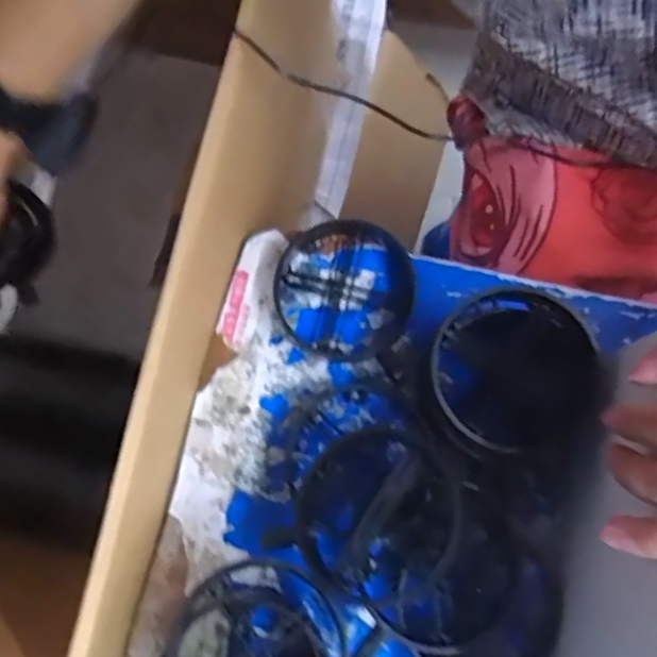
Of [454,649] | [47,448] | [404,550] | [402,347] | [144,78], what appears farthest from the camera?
[144,78]

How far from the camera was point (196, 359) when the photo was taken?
44.6cm

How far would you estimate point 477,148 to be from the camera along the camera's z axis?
537mm

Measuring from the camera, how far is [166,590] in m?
0.425

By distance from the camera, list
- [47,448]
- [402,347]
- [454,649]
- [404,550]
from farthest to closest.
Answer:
[47,448], [402,347], [404,550], [454,649]

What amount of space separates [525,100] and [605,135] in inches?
3.04

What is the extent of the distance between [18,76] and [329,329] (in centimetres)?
30.2

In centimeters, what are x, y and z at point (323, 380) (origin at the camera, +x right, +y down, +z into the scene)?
(-0.3, 3.7, 44.8)

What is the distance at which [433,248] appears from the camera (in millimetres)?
1181

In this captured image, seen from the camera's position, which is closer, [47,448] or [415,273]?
[415,273]

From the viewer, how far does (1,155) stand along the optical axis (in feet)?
1.712

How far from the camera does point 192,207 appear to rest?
0.399m

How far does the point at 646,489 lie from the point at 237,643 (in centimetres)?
28.3

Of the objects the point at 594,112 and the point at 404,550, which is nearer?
the point at 404,550

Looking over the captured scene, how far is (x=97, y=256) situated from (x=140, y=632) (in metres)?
0.596

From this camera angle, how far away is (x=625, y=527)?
0.273 metres

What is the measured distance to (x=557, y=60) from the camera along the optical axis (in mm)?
418

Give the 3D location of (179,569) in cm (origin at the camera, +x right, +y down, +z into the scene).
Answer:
(-10.2, 16.5, 43.1)

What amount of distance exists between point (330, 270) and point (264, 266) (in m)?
0.049

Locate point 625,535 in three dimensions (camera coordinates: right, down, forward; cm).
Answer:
(12.8, 8.9, 27.2)

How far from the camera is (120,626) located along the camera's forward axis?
405 mm

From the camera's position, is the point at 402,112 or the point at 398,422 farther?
the point at 402,112

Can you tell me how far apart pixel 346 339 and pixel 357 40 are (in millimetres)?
539
